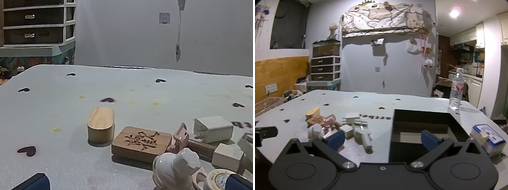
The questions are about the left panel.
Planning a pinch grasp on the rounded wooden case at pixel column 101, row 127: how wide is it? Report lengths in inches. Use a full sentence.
The rounded wooden case at pixel column 101, row 127 is approximately 1.6 in in width.
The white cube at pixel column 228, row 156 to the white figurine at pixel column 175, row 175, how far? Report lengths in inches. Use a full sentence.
distance from the white cube at pixel column 228, row 156 to the white figurine at pixel column 175, row 175 is roughly 3.7 in
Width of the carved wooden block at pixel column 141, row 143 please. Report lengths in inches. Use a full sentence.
The width across the carved wooden block at pixel column 141, row 143 works out to 3.0 in.
